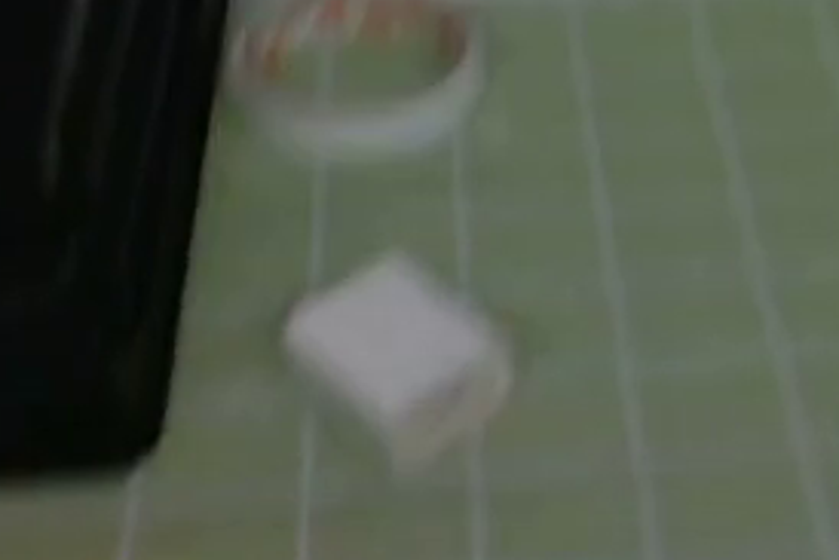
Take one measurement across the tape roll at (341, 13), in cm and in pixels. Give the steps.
Actual size: about 9.8 cm
Opposite edges: (228, 73), (485, 73)
Size in pixels = 485 - 228 = 257 px
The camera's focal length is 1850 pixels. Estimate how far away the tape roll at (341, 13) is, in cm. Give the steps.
Distance from the camera = focal length * actual size / size in pixels = 1850 * 9.8 / 257 = 70.5 cm
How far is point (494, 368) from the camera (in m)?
0.567
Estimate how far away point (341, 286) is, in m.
0.584
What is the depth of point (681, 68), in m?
0.729
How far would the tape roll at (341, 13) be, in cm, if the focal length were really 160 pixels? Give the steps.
Distance from the camera = focal length * actual size / size in pixels = 160 * 9.8 / 257 = 6.1 cm
